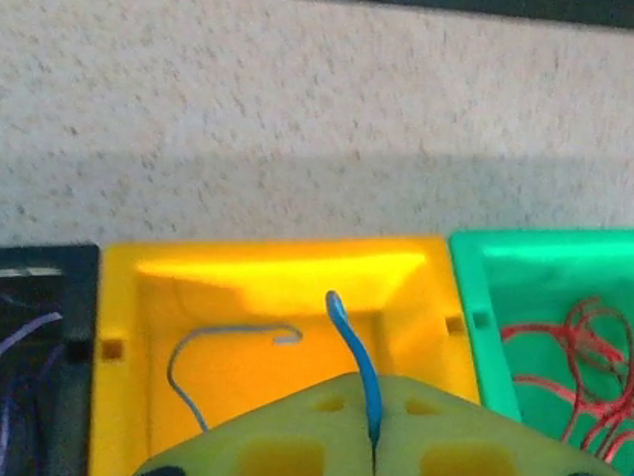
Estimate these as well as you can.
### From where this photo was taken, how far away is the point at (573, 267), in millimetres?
In camera coordinates, the point at (573, 267) has a depth of 249 mm.

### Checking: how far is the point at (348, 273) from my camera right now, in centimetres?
Seen from the camera, the point at (348, 273) lies at a depth of 22.2 cm.

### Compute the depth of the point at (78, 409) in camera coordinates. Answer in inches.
The camera sees the point at (78, 409) at a depth of 7.0 in.

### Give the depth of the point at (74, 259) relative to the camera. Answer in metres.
The camera is separated from the point at (74, 259) by 0.194 m.

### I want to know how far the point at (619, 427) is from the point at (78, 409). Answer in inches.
The actual distance between the point at (619, 427) and the point at (78, 409) is close to 8.4 in.

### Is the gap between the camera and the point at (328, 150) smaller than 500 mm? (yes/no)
Yes

